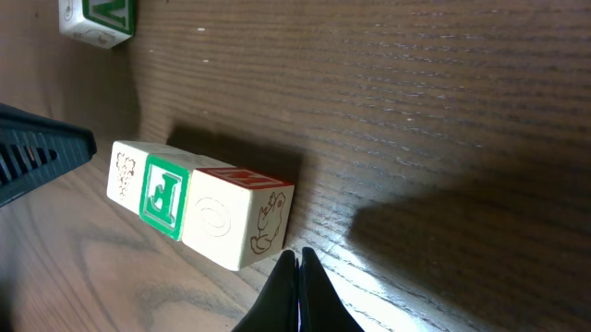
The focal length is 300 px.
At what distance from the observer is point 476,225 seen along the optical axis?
9.0cm

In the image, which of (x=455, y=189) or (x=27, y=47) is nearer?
(x=455, y=189)

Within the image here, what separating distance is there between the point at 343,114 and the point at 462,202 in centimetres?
5.0

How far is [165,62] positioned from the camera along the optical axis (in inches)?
6.76

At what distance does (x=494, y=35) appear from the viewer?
0.288ft

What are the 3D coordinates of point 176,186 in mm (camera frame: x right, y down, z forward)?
(-46, 9, 118)

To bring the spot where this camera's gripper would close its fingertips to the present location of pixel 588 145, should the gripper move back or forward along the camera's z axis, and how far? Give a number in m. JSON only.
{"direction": "back", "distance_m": 0.018}

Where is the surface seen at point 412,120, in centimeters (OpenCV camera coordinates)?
(4.0, -1.5, 10.0)

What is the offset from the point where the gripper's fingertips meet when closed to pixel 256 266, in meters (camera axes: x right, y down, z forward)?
(-0.016, 0.012, 0.041)

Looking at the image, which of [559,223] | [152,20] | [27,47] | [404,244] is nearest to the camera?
[559,223]

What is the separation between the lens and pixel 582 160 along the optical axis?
78mm

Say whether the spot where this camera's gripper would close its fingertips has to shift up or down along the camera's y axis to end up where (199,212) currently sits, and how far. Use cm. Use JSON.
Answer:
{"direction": "up", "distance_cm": 1.7}

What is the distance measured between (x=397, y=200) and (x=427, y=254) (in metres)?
0.020

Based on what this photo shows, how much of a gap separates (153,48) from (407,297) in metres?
0.184

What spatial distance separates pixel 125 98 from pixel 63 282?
171 mm

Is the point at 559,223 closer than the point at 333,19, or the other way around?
the point at 559,223

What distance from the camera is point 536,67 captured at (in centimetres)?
8.2

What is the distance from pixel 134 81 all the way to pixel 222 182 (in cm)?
12.7

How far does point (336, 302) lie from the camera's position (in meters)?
0.062

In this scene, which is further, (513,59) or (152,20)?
(152,20)

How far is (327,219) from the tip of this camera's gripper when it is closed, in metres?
0.029

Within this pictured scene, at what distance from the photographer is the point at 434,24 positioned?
0.096 meters

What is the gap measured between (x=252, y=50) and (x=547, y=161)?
4.58 inches

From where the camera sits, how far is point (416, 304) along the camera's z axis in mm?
99

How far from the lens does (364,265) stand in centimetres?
10.9

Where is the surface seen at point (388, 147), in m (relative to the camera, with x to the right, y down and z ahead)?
(0.033, -0.006, 0.104)

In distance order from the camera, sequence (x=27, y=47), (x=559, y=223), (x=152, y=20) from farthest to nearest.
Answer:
1. (x=27, y=47)
2. (x=152, y=20)
3. (x=559, y=223)
